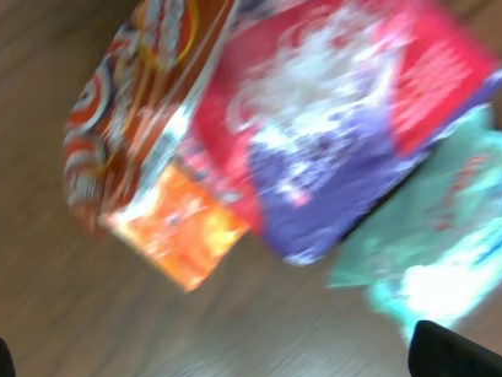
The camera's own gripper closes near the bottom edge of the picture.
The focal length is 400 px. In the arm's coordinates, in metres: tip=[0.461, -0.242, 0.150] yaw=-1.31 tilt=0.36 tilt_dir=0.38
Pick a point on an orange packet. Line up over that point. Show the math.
Orange packet: pixel (185, 231)
Where the gripper would land: (211, 265)
Offset right in the picture ≈ -0.014 m
Offset up in the picture ≈ 0.019 m
Picture right, in the arm's axes = (cos(yaw), sin(yaw)) = (cos(-1.31), sin(-1.31)) = (0.258, -0.966)
Picture up, in the arm's axes = (-sin(yaw), cos(yaw)) = (0.966, 0.258)
Move = offset right * picture right + offset up * picture up = -0.014 * (0.258, -0.966) + 0.019 * (0.966, 0.258) = (0.015, 0.018) m
Target = tip + move = (0.461, -0.242) + (0.015, 0.018) = (0.476, -0.224) m
Length of the move = sqrt(0.015^2 + 0.018^2) = 0.023 m
Lined up before the move (within 0.02 m)? 0.023 >= 0.02, so no
